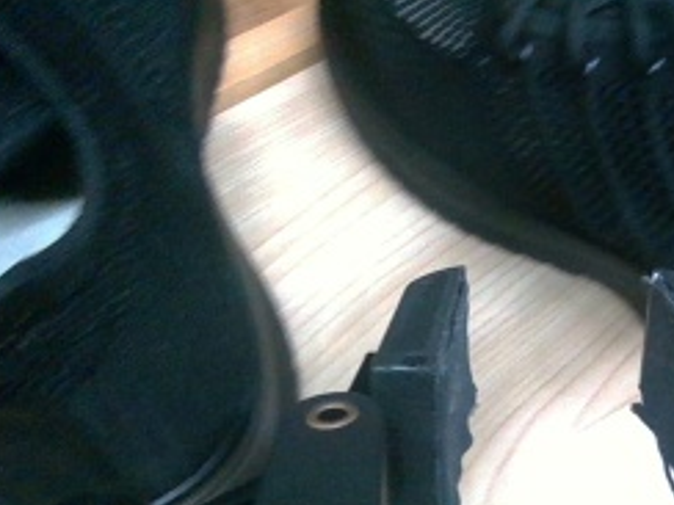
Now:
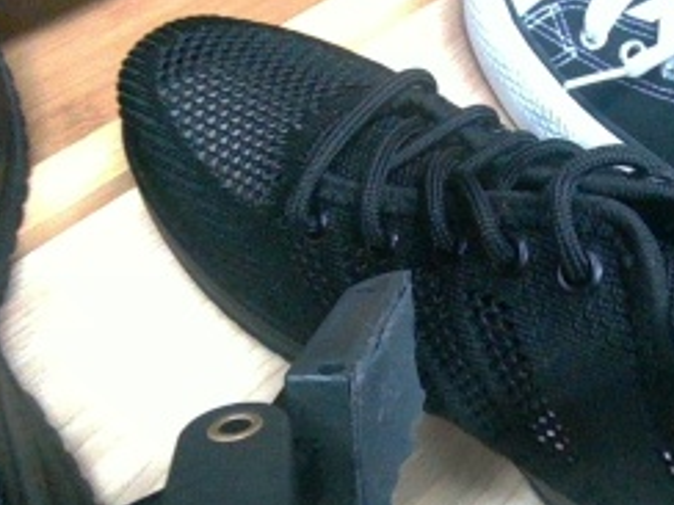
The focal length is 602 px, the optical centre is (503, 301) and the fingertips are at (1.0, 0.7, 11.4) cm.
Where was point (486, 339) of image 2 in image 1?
[671, 140]
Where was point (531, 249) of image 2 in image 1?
out of view
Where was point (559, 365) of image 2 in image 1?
out of view
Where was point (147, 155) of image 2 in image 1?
[350, 15]
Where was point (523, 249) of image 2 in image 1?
out of view
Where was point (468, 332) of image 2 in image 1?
[654, 136]
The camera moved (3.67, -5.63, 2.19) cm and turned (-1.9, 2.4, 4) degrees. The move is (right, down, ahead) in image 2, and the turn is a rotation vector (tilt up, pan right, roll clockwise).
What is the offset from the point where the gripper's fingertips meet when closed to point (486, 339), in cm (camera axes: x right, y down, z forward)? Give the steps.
Same point in image 1: (671, 140)
Lens distortion: small
Without the rotation = (671, 140) rotated by (1.9, -2.4, -4) degrees = (633, 110)
Disparity in y = 110 − 339 = -229 px
Pixels from centre = 110 − 301 = -191 px
Depth = (focal length × move down − pixels from centre × move ahead) / disparity = (602 × (-5.63) − (-191) × 2.19) / (-229) = (-3389.26 − (-418.29)) / (-229) = -2970.97 / (-229) = 13.0 cm
Right of the camera = (x − centre x) × depth / focal length = (486 − 503) × 13.0 / 602 = -0.4 cm
Down from the camera = (y − centre y) × depth / focal length = (339 − 301) × 13.0 / 602 = 0.8 cm
Offset = (right, down, depth) − fingertips = (-0.4, 0.8, 13.0) − (1.0, 0.7, 11.4) = (-1.4, 0.1, 1.6) cm
Between the fingers? no
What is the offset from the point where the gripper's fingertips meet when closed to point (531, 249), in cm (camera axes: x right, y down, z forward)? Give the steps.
Same point in image 1: out of view, so can't triangulate
Depth by eye ≈ 12.1 cm
Right of the camera = (x − centre x) × depth / focal length = (531 − 503) × 12.1 / 602 = 0.6 cm
Down from the camera = (y − centre y) × depth / focal length = (249 − 301) × 12.1 / 602 = -1.0 cm
Offset = (right, down, depth) − fingertips = (0.6, -1.0, 12.1) − (1.0, 0.7, 11.4) = (-0.4, -1.7, 0.7) cm
Between the fingers? maybe
